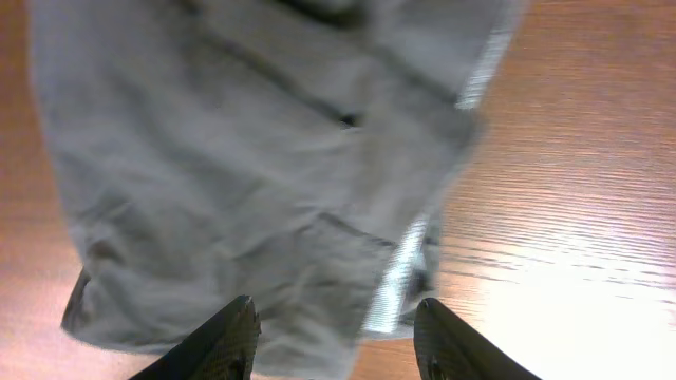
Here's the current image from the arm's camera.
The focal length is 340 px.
**Question:** I'd like to know the vertical offset, gripper frame, from my fingers' line to the grey cloth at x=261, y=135.
a: 2.7 cm up
b: 2.7 cm down
**Answer:** a

**Question:** is the grey cloth on the gripper's right side
a: Yes
b: No
**Answer:** b

**Question:** From the tips of the fingers, how far forward along the approach axis is the grey cloth?
a: 3.7 cm
b: 2.4 cm
c: 5.6 cm
d: 8.6 cm
**Answer:** d

